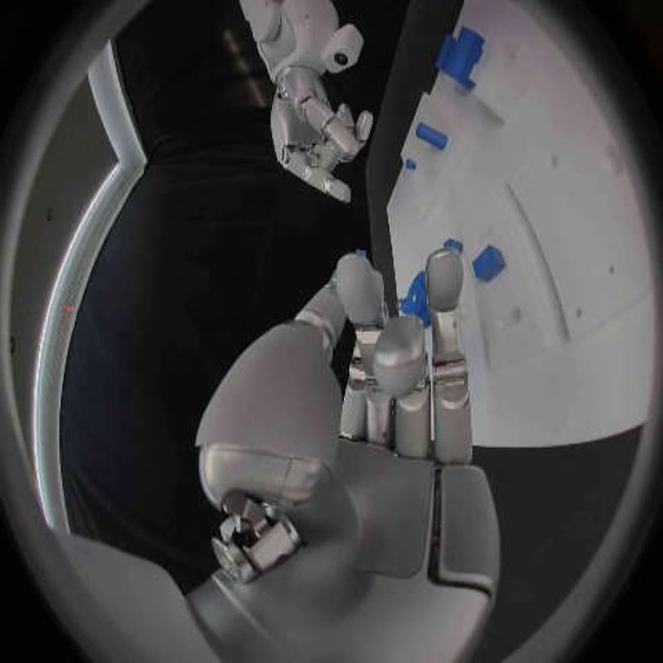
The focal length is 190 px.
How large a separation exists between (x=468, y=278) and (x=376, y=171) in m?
0.45

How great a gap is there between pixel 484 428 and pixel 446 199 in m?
0.20

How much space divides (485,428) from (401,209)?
315 millimetres

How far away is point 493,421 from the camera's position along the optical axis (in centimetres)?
11.7

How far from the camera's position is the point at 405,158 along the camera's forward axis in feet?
0.87

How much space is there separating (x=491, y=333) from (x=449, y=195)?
138mm

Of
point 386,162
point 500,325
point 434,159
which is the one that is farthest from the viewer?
point 386,162

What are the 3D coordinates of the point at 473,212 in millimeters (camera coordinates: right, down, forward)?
(135, -92, 140)

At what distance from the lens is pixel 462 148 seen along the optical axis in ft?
0.45

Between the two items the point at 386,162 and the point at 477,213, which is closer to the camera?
the point at 477,213

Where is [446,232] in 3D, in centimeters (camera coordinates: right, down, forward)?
(13.3, -9.2, 18.7)

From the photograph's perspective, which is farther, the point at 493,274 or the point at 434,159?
the point at 434,159

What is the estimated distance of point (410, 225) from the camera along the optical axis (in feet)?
0.91

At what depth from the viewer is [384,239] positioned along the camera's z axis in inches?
16.09

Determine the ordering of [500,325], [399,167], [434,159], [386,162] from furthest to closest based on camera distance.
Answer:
[386,162] > [399,167] > [434,159] > [500,325]

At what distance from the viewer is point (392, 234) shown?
0.36m

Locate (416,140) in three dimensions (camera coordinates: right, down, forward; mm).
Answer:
(130, -241, 222)

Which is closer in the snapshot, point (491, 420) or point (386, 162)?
point (491, 420)

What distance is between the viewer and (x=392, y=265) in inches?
14.31

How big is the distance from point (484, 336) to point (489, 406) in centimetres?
5.0

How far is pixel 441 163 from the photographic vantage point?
0.17 metres

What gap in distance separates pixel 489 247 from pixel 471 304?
0.179 feet

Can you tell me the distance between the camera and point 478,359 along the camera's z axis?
0.14 meters
